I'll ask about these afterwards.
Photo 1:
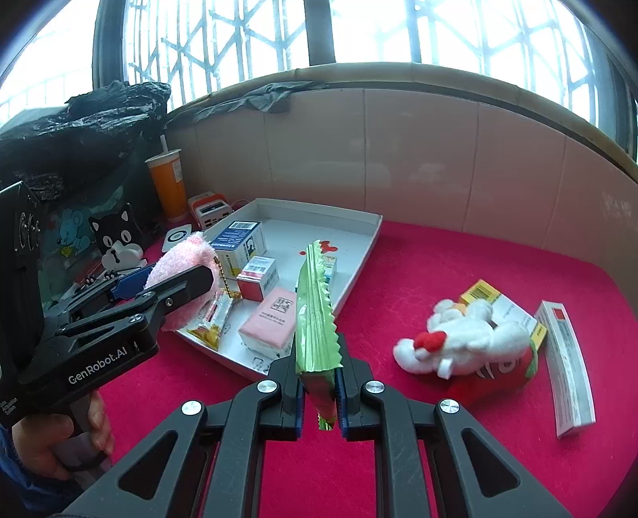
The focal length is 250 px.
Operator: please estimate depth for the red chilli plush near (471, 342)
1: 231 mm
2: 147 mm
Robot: 2
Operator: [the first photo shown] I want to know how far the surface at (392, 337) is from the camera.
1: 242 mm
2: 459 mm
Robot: 1
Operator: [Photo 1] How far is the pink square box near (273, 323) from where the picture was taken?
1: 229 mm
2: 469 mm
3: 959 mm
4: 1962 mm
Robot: 1
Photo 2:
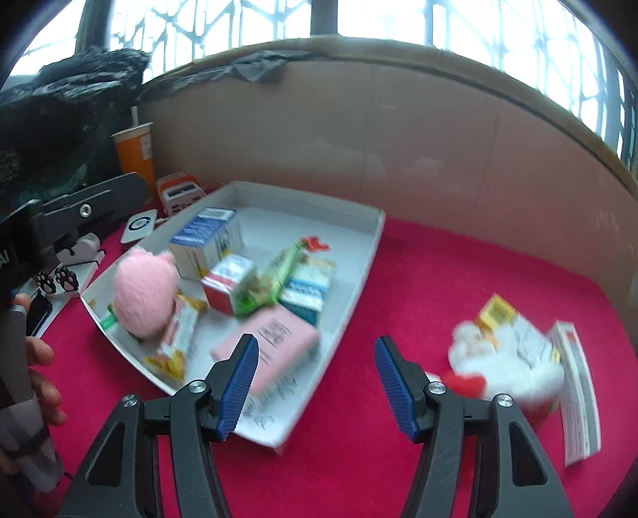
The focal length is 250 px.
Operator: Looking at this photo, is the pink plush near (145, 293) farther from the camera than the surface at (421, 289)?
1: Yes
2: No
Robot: 2
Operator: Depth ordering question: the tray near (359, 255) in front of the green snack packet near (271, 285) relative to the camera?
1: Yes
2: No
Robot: 2
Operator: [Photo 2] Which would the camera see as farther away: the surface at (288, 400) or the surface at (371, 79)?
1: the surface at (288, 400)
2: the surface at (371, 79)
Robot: 2
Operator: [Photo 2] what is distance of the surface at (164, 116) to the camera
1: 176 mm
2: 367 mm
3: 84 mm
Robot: 2
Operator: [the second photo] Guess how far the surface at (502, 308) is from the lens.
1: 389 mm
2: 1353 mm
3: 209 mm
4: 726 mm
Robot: 3
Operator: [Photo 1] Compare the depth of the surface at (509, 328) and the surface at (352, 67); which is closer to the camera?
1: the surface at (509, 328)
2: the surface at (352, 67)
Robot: 1
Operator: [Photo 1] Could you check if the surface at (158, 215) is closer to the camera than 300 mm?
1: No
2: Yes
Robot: 1
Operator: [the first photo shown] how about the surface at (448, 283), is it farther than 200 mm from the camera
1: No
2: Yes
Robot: 2
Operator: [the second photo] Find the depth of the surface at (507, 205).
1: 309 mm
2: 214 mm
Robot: 1
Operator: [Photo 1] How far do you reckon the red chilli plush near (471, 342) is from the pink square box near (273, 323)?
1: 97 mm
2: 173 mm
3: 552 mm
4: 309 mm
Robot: 2
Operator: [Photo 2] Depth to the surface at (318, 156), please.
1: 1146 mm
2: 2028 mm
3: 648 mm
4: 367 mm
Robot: 4
